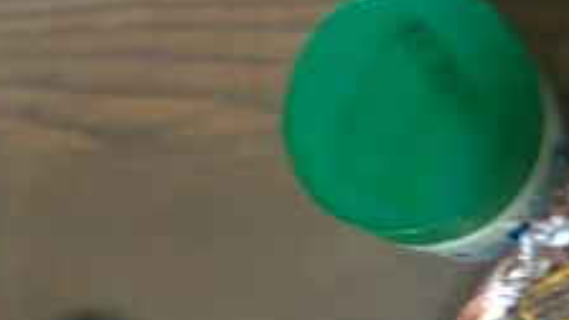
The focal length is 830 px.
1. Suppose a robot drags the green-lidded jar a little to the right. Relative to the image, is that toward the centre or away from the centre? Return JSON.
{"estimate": "away from the centre"}
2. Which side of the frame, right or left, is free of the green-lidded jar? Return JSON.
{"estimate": "left"}
